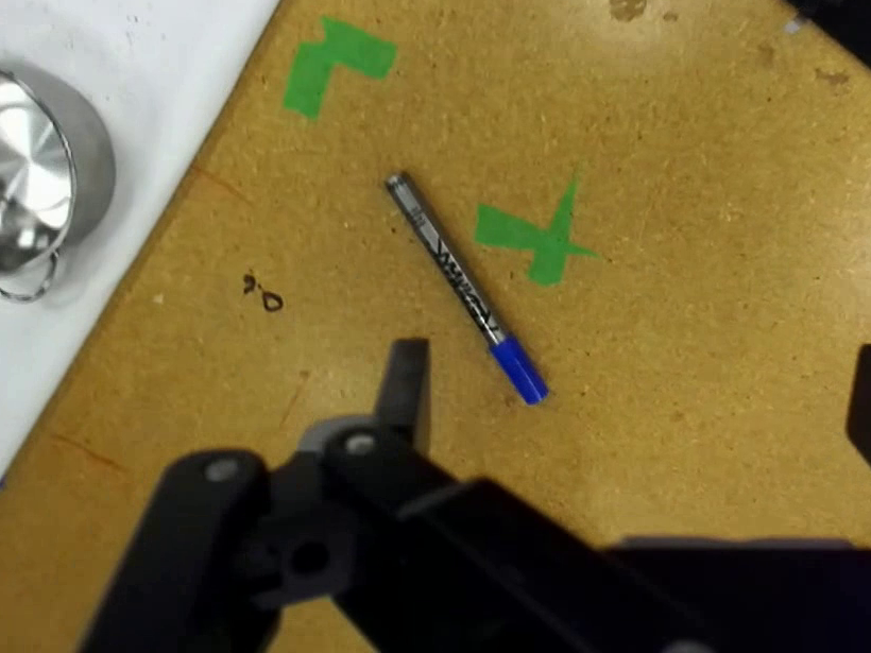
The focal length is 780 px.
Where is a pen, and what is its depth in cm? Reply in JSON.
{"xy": [507, 351], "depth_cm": 46.5}
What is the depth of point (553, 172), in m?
0.450
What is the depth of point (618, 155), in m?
0.446
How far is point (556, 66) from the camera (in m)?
0.435
